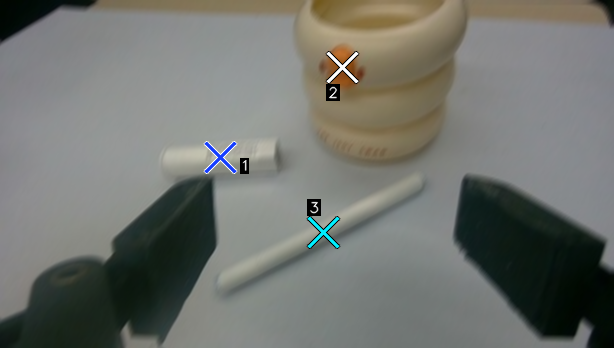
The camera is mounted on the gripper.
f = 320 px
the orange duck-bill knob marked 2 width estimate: 1.7 centimeters
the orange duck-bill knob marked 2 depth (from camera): 16.8 centimeters
